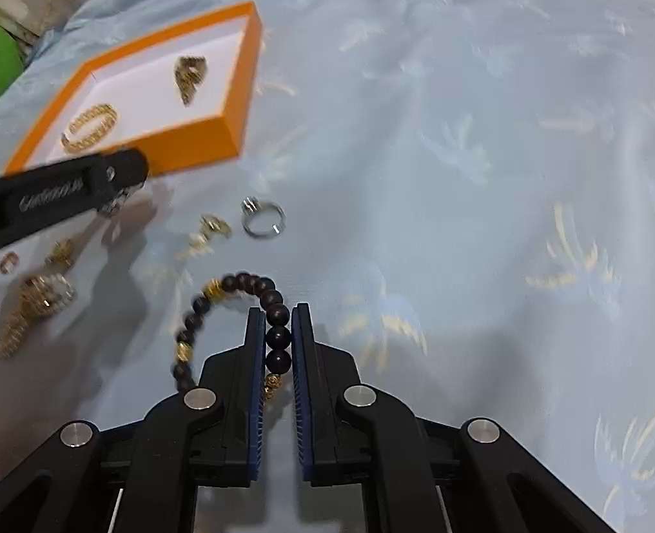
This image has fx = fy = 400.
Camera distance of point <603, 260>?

approximately 13.5cm

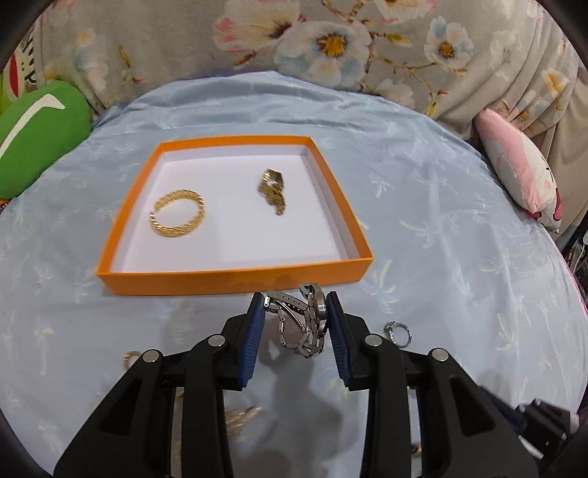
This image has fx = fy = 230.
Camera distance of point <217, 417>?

approximately 4.3cm

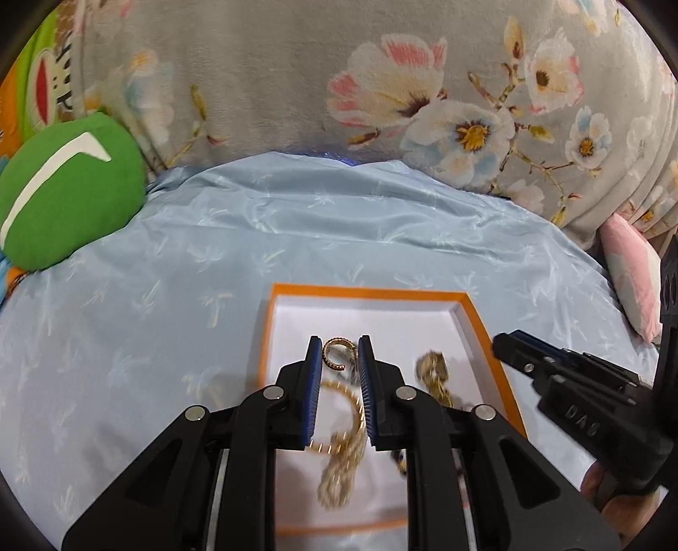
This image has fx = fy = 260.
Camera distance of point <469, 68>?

approximately 27.6cm

